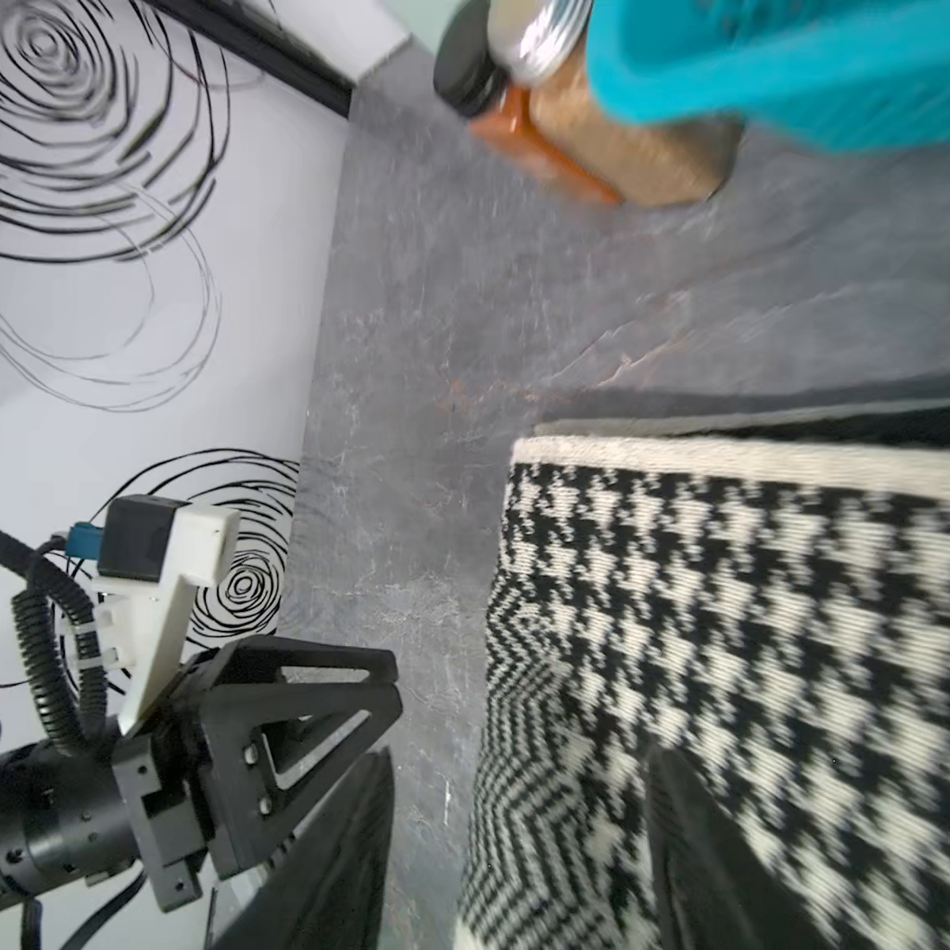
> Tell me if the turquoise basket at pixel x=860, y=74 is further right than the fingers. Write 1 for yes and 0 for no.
1
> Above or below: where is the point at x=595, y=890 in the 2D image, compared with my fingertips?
below
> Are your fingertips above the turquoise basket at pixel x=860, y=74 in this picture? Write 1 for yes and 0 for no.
0
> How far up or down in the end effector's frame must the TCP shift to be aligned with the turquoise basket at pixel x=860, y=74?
10.9 centimetres up
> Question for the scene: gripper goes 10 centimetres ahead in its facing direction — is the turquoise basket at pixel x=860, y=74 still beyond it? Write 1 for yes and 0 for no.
0
